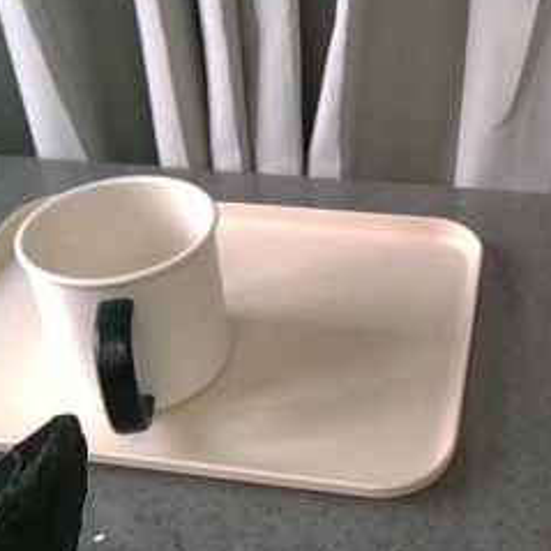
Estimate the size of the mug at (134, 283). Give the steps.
Real span ≈ 12.2 cm
Endpoints: (98, 182), (177, 401)
Apparent span = √((177 - 98)² + (401 - 182)²) = 233 px
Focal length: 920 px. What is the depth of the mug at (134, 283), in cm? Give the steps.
Distance from the camera = focal length × real span / apparent span = 920 × 12.2 / 233 = 48.2 cm
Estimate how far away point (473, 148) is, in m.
0.62
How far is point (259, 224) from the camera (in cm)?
61.2
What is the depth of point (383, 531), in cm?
39.6
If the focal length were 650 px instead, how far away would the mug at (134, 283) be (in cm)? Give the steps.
Distance from the camera = focal length × real span / apparent span = 650 × 12.2 / 233 = 34.0 cm
